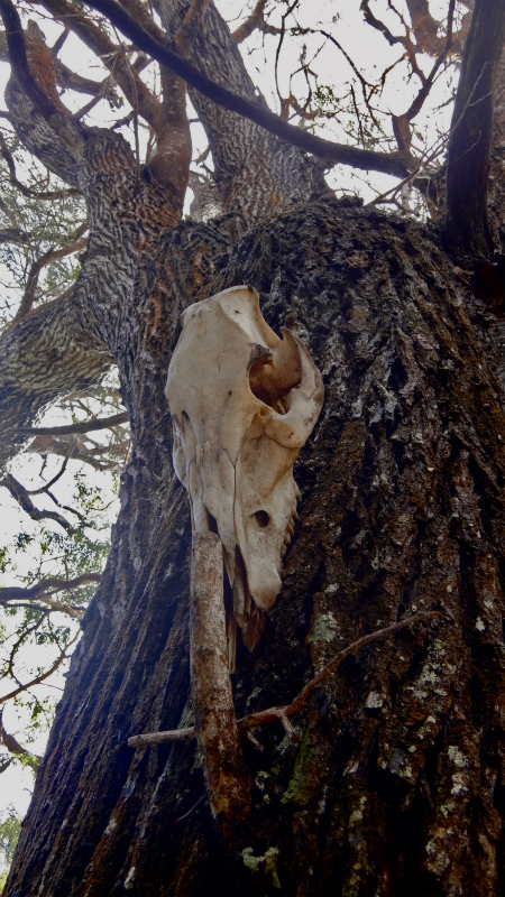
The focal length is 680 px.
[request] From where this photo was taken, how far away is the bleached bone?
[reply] 0.821 m
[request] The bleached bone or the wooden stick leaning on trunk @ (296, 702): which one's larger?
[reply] the bleached bone
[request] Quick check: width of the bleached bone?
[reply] 0.164 m
